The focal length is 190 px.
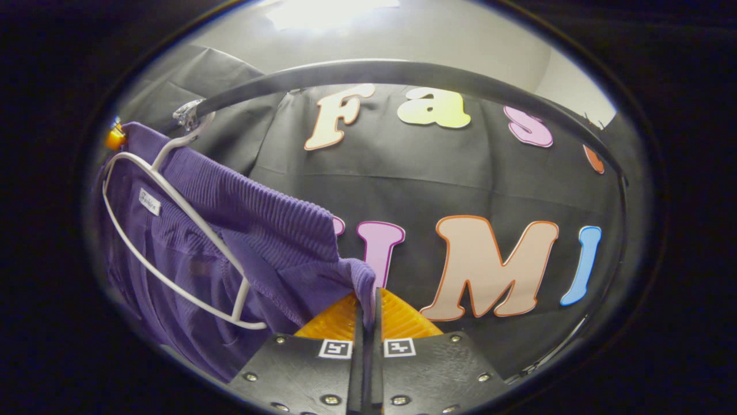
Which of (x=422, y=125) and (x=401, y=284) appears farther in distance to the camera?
(x=422, y=125)

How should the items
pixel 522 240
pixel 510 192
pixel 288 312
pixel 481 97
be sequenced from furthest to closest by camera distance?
pixel 481 97, pixel 510 192, pixel 522 240, pixel 288 312

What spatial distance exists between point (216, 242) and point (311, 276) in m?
0.101

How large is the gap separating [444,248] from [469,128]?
0.402 metres

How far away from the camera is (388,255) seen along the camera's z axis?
42.4cm

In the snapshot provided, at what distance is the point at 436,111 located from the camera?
0.483 m

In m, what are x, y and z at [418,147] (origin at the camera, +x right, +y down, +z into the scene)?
(0.134, -0.203, 0.472)

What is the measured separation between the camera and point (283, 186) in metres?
0.587

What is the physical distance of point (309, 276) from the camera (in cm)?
13.7

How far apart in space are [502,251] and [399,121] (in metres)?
0.507

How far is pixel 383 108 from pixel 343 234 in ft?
1.631

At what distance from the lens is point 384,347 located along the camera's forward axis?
6.0 cm

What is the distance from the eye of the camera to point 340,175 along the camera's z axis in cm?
52.3

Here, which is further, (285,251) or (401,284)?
(401,284)

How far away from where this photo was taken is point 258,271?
0.412 feet

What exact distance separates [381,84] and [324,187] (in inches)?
21.54

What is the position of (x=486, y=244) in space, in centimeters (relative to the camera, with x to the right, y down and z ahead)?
(26.0, 8.1, 34.5)

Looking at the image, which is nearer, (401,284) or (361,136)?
(401,284)

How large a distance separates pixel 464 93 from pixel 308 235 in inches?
29.14

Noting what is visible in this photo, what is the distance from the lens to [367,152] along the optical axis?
0.515 m

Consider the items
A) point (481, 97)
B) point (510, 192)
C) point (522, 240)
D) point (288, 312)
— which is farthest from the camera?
point (481, 97)

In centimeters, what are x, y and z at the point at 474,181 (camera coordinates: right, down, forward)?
(26.2, -8.6, 40.3)

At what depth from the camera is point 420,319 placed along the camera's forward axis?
0.088 meters
